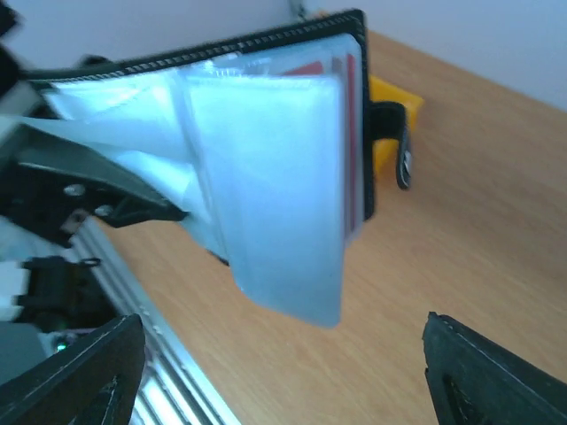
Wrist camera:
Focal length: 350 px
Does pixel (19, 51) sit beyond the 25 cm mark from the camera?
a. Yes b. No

a

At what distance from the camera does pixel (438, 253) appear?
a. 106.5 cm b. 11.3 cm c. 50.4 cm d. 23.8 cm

c

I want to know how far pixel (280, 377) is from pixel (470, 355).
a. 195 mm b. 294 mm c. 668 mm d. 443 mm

d

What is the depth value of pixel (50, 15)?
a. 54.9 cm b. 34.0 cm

a

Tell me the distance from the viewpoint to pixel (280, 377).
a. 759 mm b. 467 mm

b

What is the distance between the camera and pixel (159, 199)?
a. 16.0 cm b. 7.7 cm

a

